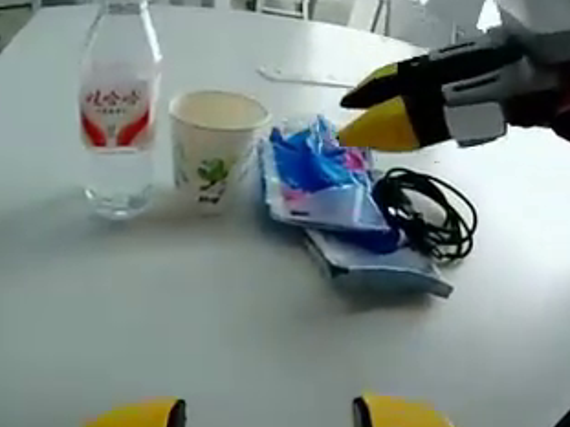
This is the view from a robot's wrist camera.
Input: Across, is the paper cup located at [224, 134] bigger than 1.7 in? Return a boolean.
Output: true
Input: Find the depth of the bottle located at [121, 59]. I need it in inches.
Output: about 7.9 in
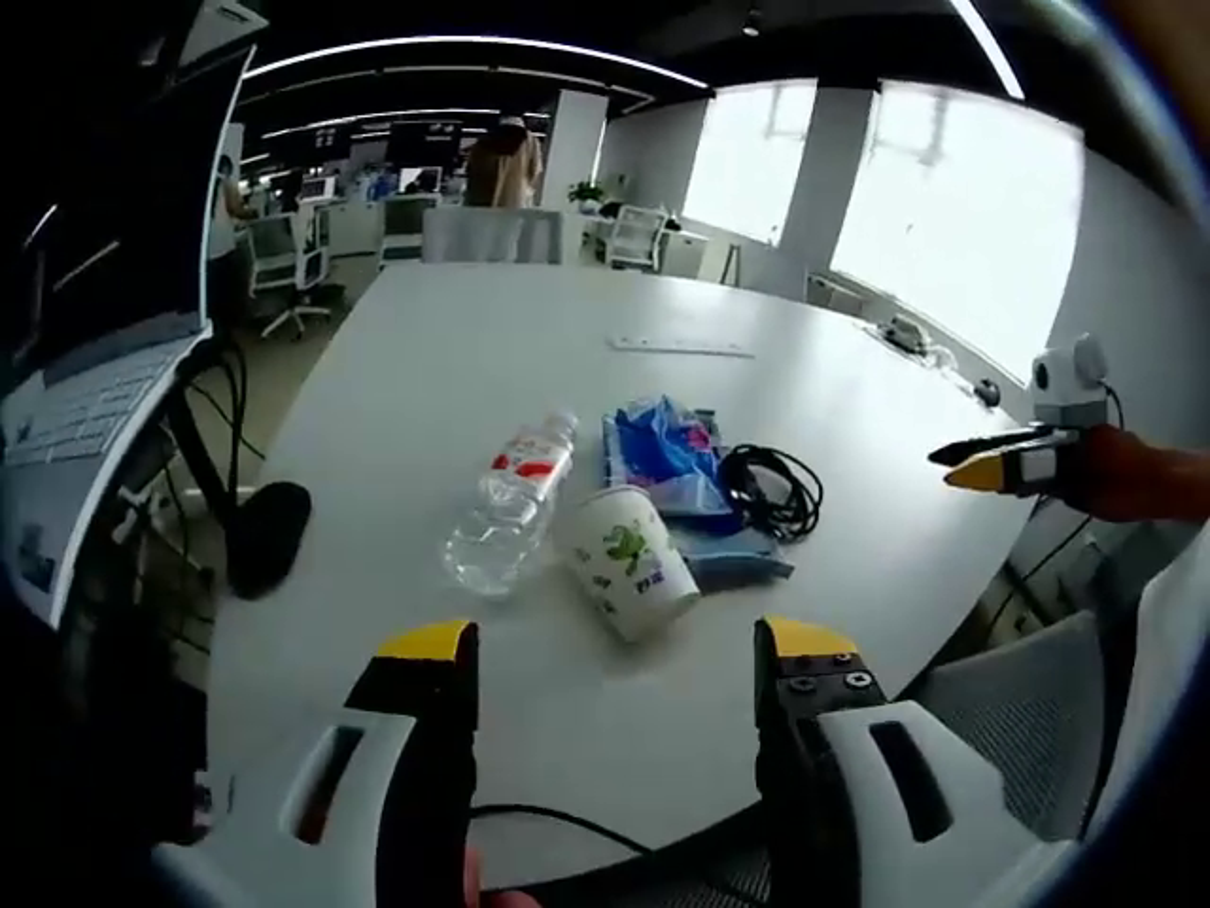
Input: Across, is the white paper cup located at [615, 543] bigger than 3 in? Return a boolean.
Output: false
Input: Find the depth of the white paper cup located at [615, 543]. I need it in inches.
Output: about 8.9 in
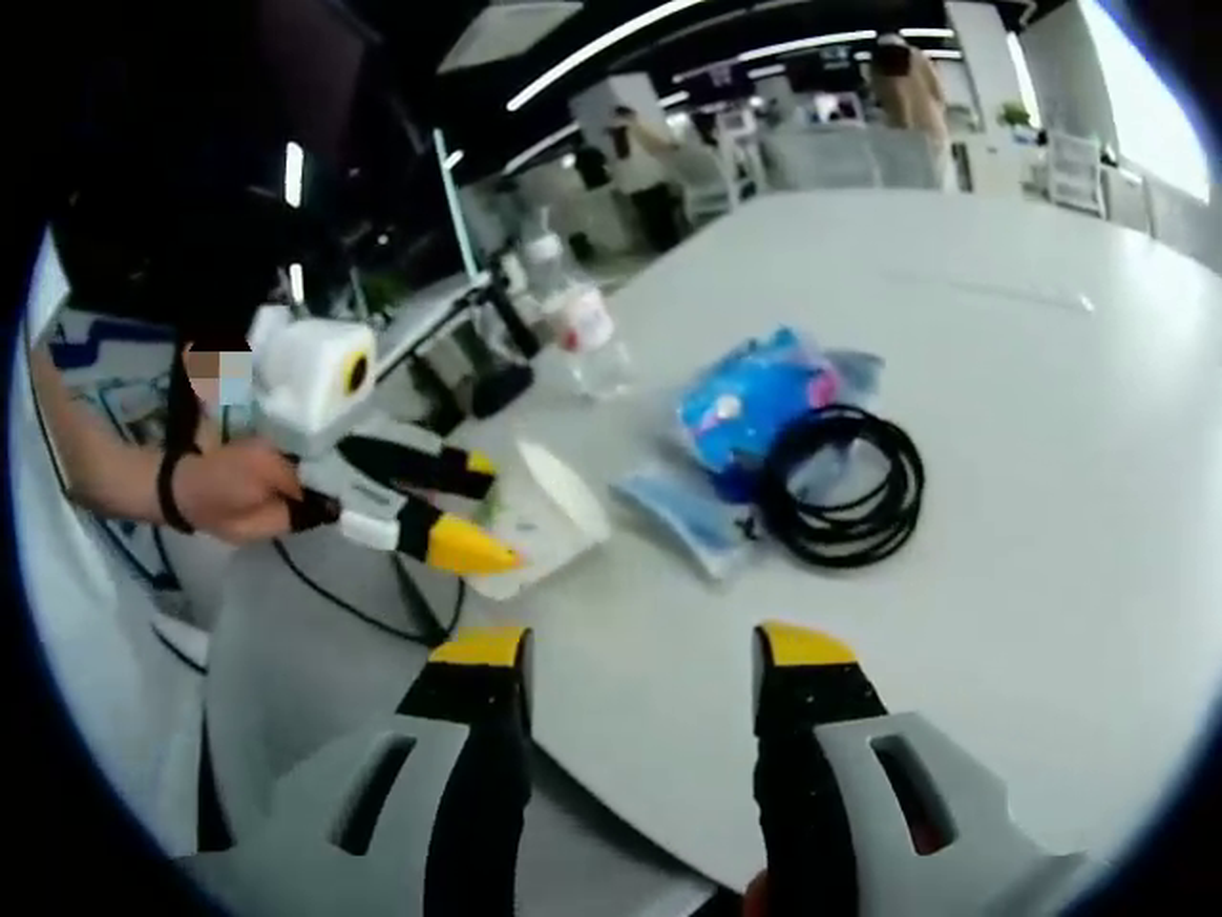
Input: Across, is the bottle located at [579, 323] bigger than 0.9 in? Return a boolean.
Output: true
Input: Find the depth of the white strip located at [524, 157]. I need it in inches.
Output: about 140.9 in
